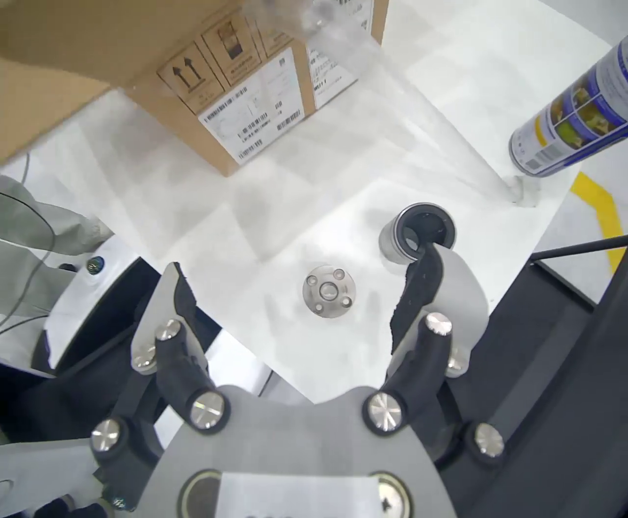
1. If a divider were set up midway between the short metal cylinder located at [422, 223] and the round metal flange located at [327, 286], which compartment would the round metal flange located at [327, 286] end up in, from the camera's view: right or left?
Left.
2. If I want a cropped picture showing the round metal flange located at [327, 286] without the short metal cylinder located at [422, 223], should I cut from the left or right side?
Right.
